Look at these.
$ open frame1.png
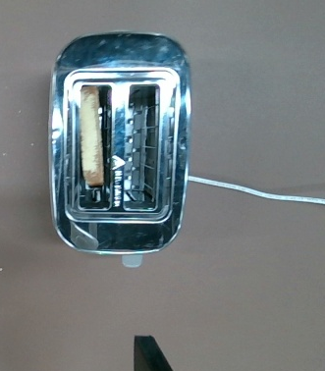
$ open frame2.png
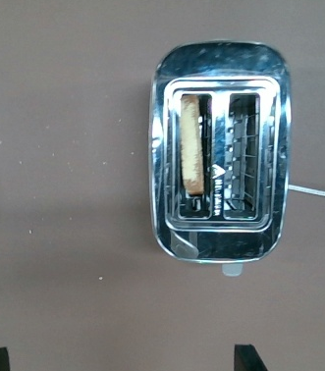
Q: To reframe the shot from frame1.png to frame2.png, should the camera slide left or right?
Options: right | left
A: left
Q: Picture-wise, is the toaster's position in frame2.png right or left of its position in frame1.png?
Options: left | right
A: right
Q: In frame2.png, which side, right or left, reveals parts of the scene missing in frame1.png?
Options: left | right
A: left
